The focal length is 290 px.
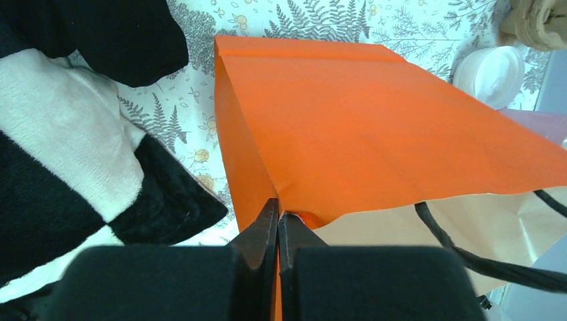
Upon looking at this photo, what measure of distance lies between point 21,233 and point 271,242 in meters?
0.236

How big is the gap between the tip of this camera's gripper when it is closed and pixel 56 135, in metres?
0.205

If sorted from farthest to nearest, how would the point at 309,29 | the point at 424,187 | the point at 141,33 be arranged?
the point at 309,29 → the point at 141,33 → the point at 424,187

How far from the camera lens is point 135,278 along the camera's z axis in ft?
0.102

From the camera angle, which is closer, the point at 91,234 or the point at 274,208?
the point at 274,208

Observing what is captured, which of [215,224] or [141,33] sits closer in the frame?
[141,33]

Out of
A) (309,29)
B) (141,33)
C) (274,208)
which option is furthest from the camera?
(309,29)

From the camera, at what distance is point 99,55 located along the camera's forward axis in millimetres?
267

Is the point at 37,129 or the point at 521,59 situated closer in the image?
the point at 37,129

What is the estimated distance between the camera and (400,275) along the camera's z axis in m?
0.031

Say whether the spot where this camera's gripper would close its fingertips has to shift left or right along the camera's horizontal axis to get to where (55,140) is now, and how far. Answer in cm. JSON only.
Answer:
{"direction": "left", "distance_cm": 18.3}

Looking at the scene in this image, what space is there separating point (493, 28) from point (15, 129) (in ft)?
2.022

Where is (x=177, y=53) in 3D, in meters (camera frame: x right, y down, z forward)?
(-0.118, -0.122, 0.315)

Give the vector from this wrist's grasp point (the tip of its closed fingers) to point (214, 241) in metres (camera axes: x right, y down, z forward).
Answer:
(-0.100, 0.095, 0.268)

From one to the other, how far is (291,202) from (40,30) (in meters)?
0.288

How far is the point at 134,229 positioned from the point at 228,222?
12.3 centimetres

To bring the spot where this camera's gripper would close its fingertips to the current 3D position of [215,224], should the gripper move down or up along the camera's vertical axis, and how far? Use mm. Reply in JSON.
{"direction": "down", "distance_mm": 68}

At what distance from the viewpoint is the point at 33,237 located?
22.2cm

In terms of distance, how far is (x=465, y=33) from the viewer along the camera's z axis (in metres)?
0.443

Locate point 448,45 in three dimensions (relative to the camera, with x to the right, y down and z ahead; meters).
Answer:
(0.253, -0.183, 0.440)

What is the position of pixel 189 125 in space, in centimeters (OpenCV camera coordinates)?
(-12.1, -4.8, 36.3)

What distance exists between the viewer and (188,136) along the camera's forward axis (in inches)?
14.43

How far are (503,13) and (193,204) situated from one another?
55.4 centimetres

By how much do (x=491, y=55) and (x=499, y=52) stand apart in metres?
0.014

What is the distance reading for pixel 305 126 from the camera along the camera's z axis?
17.9 cm

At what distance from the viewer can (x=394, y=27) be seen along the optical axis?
0.407 meters

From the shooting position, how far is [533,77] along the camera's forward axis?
0.508 m
